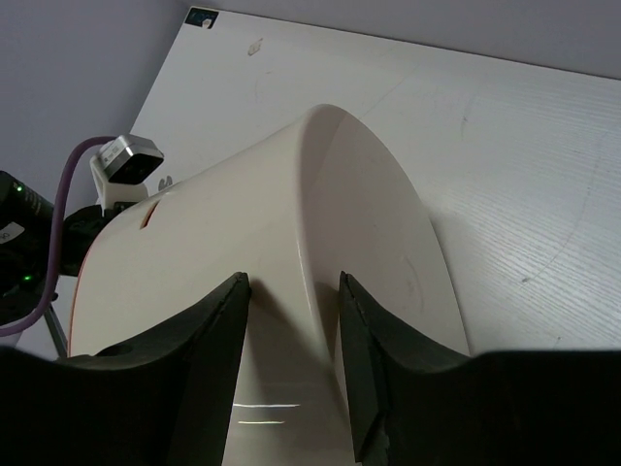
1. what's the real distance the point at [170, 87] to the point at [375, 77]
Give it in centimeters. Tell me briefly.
~45.6 cm
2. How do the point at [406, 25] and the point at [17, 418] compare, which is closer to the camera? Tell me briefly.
The point at [17, 418] is in front.
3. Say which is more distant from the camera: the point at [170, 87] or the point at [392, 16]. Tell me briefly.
The point at [170, 87].
